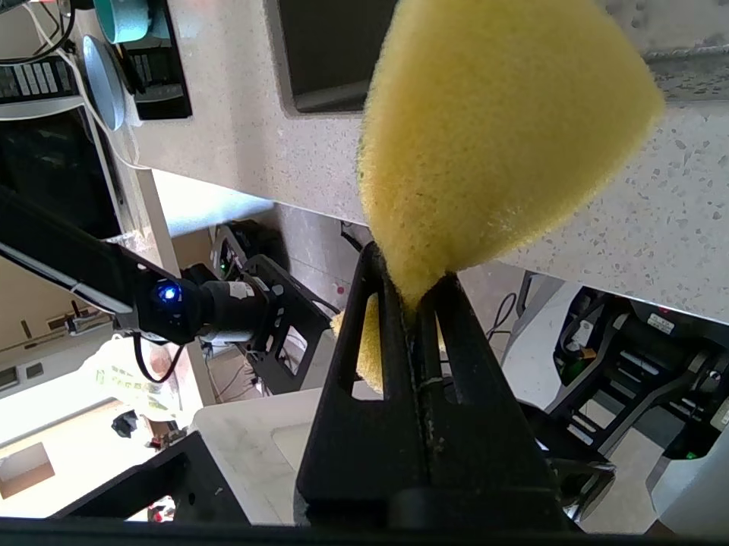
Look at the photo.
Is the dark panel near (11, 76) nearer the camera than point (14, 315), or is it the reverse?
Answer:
The dark panel near (11, 76)
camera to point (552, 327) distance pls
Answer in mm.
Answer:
1119 mm
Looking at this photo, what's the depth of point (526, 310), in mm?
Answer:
1174 mm
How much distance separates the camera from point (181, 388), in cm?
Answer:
166.9 cm
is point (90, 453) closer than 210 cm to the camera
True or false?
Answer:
False
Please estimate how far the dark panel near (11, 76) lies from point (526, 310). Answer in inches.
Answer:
52.8 in
